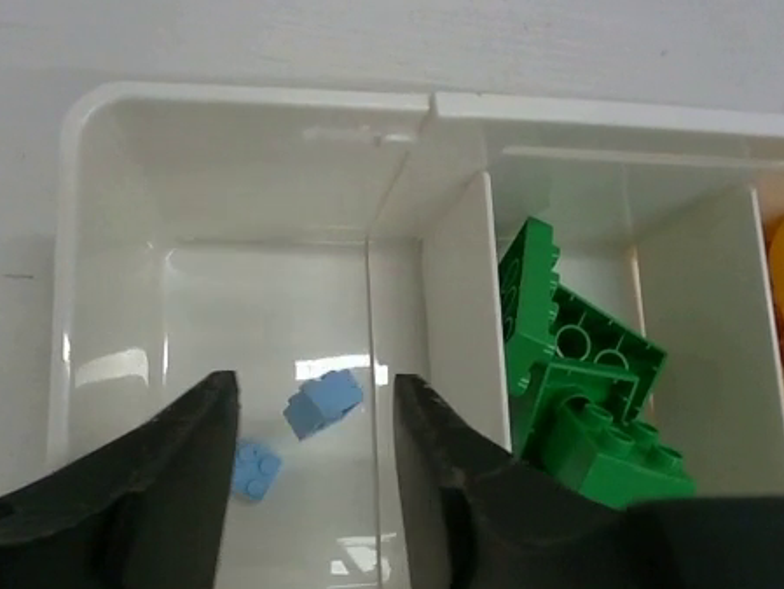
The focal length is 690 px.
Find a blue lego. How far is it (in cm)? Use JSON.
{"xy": [255, 462], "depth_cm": 22.6}
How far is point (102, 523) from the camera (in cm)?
7.3
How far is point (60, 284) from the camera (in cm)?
14.5
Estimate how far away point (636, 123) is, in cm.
17.7
